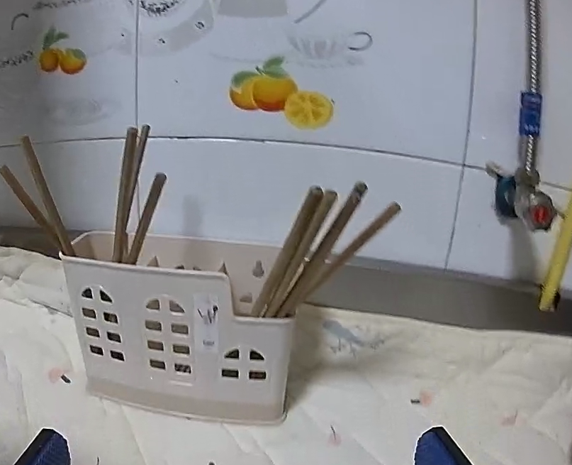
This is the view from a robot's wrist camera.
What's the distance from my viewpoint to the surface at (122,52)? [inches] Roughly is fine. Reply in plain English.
Maybe 16 inches.
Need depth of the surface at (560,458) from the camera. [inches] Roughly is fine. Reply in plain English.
Estimated at 12 inches.
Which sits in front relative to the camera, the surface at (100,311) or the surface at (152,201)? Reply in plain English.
The surface at (152,201) is nearer the lens.
